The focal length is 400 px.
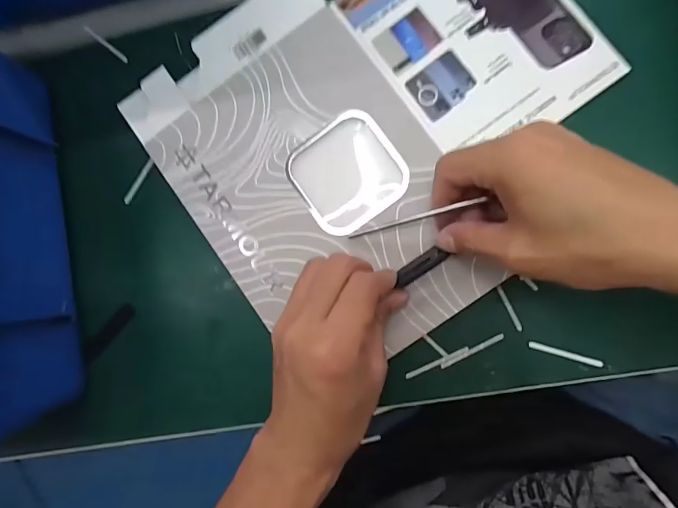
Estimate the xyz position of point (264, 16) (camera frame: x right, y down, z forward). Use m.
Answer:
(-0.051, -0.164, 0.279)

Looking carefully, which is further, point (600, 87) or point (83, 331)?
point (83, 331)

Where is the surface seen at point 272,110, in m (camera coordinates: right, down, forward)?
(-0.045, -0.099, 0.278)

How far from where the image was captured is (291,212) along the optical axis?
27.6 centimetres

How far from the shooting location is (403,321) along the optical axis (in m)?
0.268

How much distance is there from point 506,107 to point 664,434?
13.76 inches

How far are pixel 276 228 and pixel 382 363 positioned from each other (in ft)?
0.372

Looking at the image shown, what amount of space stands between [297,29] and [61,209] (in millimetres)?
210

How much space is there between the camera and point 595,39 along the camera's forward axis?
0.835ft

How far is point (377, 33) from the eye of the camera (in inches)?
10.71

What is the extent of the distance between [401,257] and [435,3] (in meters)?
0.170

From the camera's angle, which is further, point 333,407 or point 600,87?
point 600,87

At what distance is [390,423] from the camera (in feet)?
1.264

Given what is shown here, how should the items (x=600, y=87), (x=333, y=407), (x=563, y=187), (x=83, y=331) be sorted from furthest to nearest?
(x=83, y=331)
(x=600, y=87)
(x=333, y=407)
(x=563, y=187)

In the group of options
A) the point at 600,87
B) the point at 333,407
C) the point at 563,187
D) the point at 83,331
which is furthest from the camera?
the point at 83,331

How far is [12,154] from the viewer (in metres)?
0.251

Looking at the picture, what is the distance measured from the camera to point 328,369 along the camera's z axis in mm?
202

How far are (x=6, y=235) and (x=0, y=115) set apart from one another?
0.074 metres

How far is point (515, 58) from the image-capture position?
0.262 metres

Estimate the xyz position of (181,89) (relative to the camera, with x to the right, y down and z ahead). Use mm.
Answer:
(-110, -115, 282)

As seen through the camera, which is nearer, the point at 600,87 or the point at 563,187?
the point at 563,187

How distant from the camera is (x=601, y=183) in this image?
17.4 cm

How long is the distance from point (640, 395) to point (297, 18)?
0.411 m
